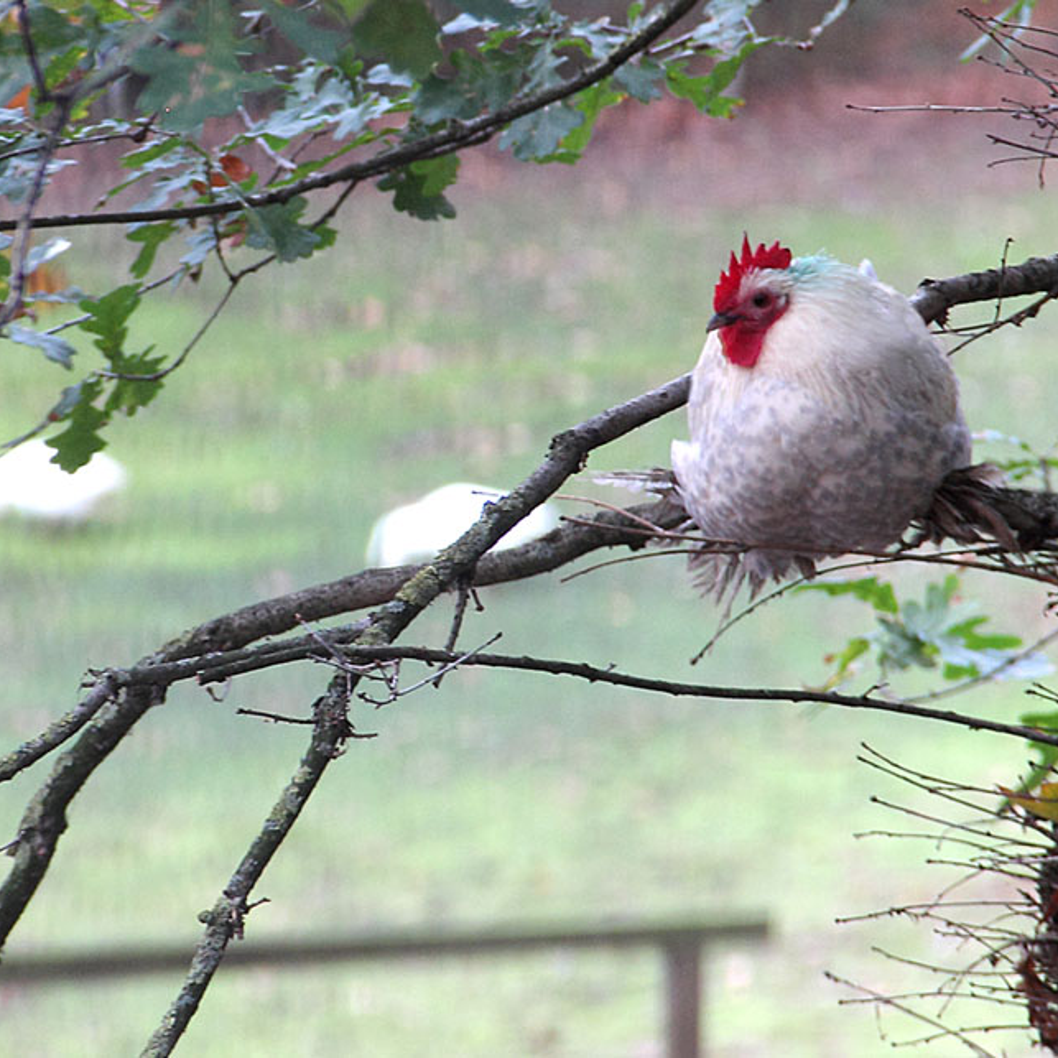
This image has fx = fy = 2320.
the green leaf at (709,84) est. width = 0.06 m
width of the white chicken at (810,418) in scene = 0.26 m
